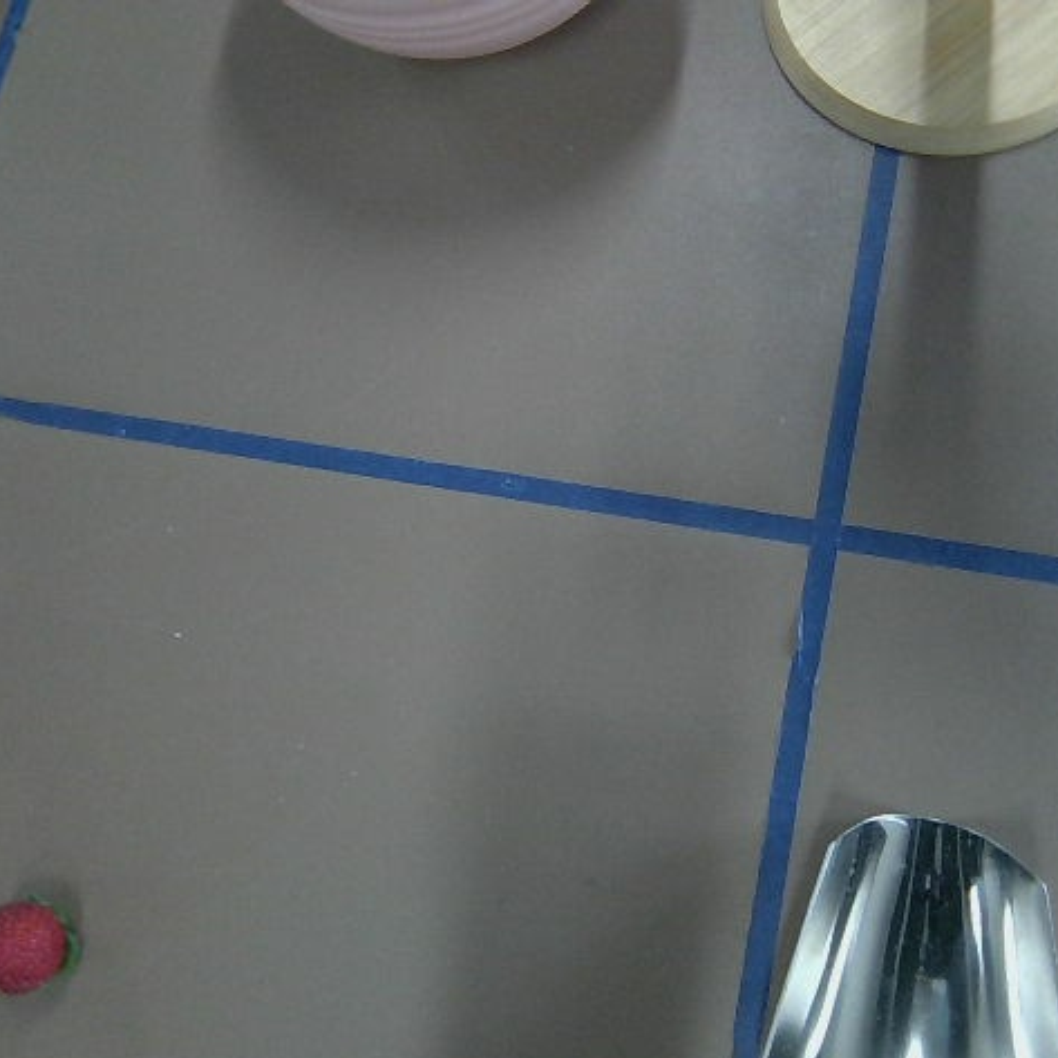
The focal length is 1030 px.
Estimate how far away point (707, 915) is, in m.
0.364
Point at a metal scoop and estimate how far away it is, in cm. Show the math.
Location: (922, 967)
Edges: (797, 945), (1052, 945)
Size in pixels = 1052 − 797 = 255 px
Actual size ≈ 8.3 cm
Distance = focal length × actual size / size in pixels = 1030 × 8.3 / 255 = 33.5 cm
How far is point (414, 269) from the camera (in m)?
0.427
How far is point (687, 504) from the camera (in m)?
0.394
